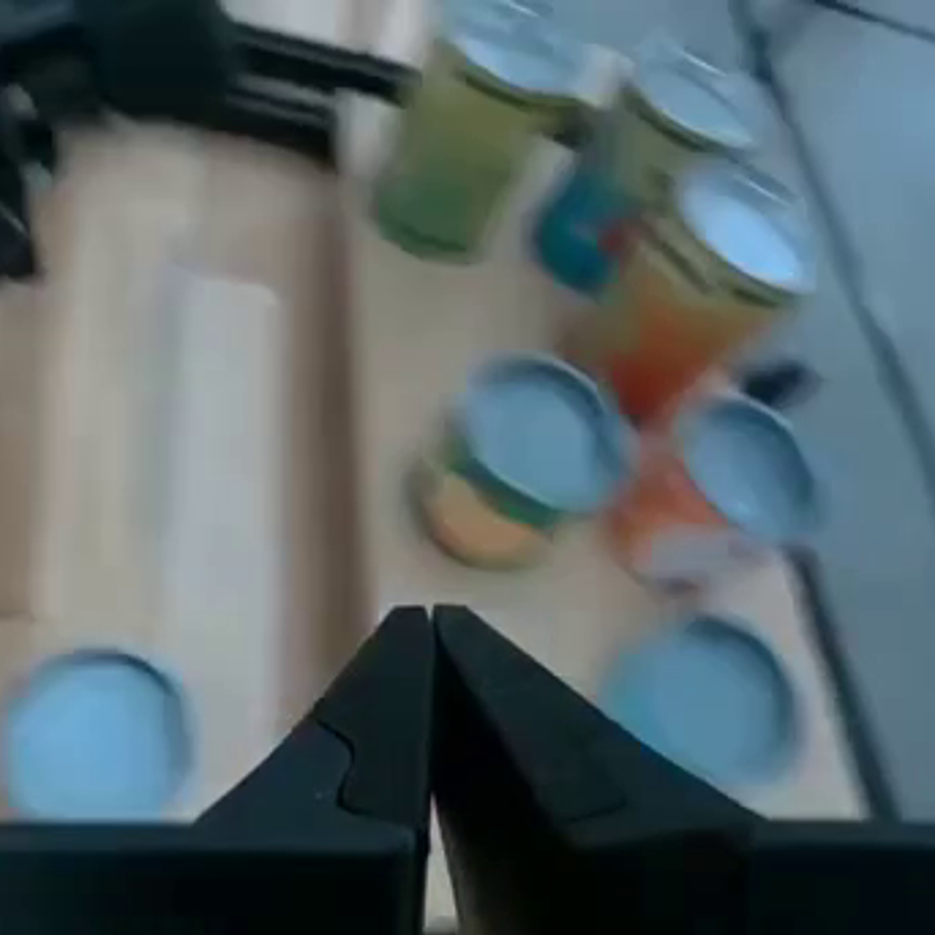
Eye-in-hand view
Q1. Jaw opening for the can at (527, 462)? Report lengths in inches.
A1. About 2.1 inches.

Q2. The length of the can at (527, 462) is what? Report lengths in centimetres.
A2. About 8.4 centimetres.

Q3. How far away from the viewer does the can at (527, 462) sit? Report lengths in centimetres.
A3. About 31.4 centimetres.

